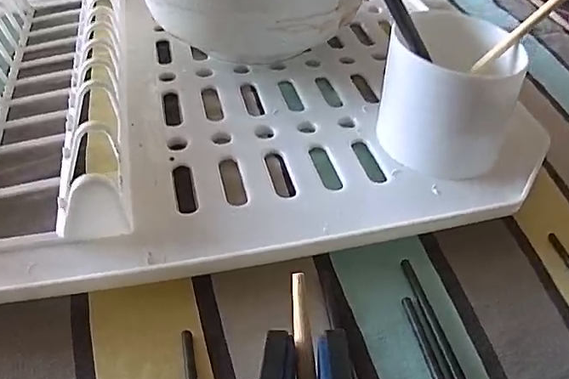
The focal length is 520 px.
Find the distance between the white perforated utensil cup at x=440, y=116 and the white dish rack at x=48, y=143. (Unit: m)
0.196
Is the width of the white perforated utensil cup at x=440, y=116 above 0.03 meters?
yep
